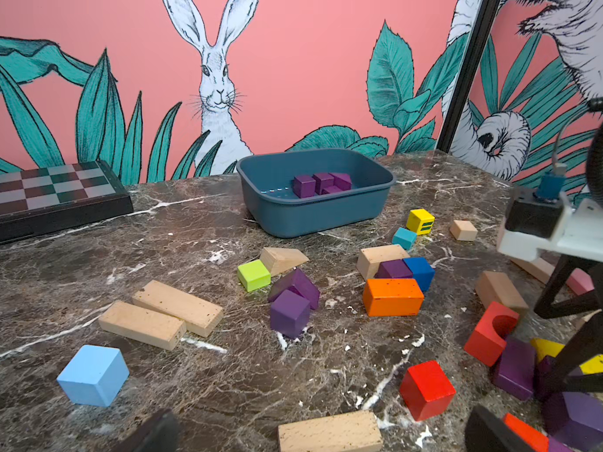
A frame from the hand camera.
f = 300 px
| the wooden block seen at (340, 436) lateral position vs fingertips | 15mm to the right. |
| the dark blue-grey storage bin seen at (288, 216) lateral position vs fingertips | 44mm to the left. |
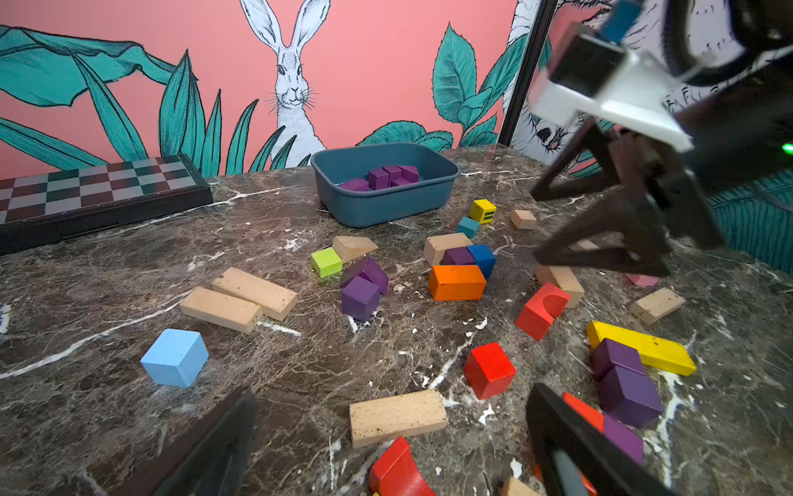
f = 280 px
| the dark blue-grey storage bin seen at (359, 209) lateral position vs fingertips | 44mm to the left. |
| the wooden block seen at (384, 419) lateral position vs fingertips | 4mm to the left. |
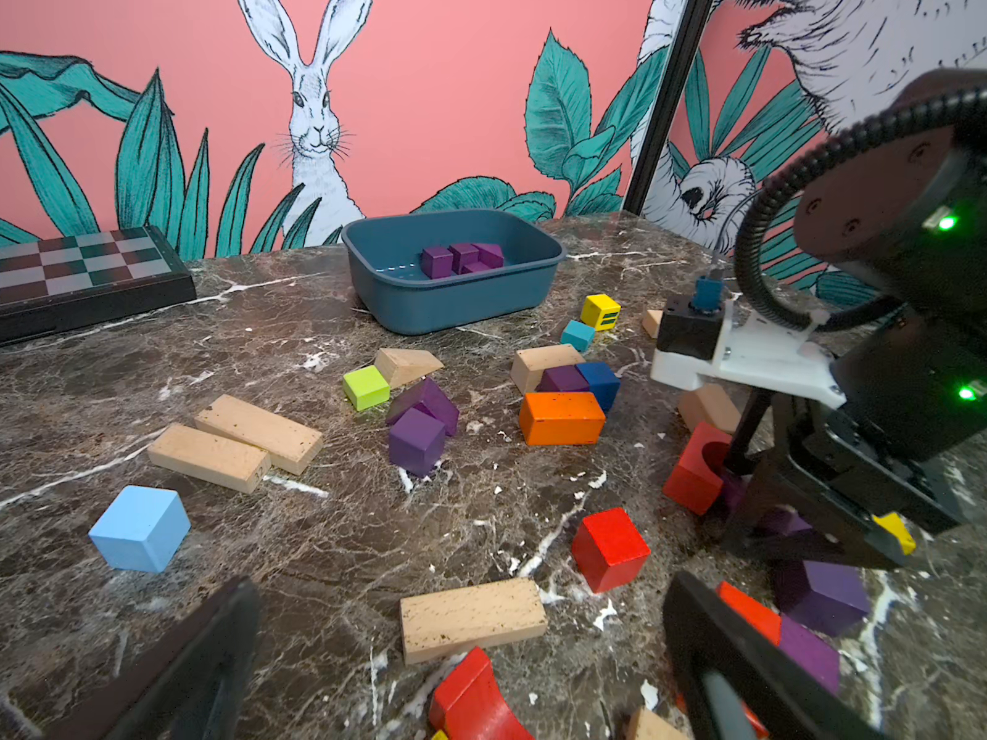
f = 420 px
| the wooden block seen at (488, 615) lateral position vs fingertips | 15mm to the right. |
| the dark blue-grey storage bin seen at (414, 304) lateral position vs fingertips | 44mm to the left. |
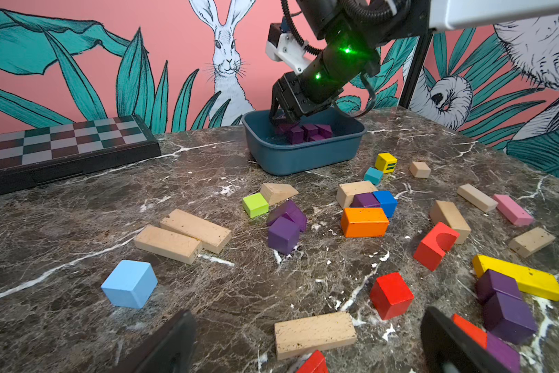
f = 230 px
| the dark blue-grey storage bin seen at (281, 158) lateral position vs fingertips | 44mm to the left. |
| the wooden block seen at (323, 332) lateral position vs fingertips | 15mm to the right. |
